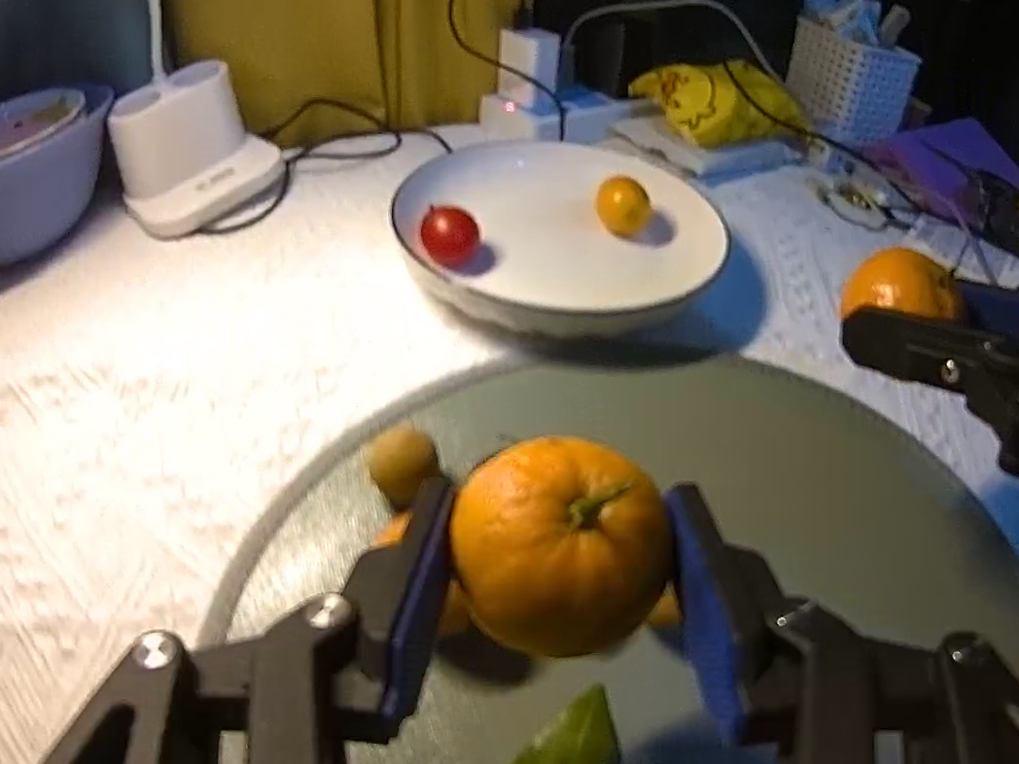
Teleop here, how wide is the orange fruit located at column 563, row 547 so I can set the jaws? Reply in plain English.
Measured across, the orange fruit located at column 563, row 547 comes to 4.0 cm.

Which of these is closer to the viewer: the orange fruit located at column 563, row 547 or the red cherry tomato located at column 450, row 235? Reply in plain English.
Of the red cherry tomato located at column 450, row 235 and the orange fruit located at column 563, row 547, the one nearer the lens is the orange fruit.

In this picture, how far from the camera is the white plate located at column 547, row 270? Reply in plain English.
Measured from the camera, the white plate located at column 547, row 270 is 30.2 cm away.

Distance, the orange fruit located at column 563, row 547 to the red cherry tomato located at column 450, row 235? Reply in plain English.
The distance from the orange fruit located at column 563, row 547 to the red cherry tomato located at column 450, row 235 is 21.4 cm.

